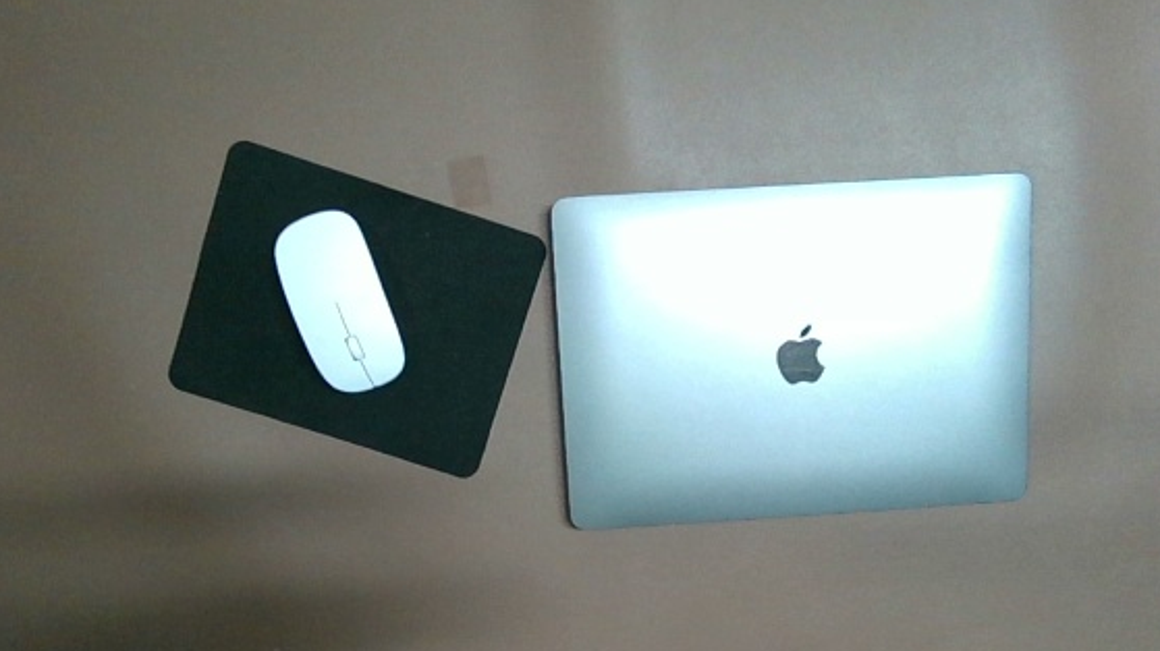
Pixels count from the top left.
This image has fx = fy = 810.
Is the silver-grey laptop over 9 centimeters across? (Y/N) Y
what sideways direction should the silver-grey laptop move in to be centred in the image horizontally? left
